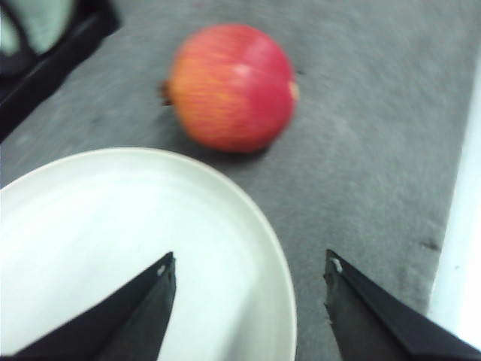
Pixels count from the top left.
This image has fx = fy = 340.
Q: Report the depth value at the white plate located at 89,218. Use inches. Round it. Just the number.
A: 9
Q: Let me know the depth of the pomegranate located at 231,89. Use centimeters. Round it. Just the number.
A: 19
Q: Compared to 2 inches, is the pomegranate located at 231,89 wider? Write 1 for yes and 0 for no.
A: 1
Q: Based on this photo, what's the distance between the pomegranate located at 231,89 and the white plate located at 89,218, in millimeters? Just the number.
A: 125
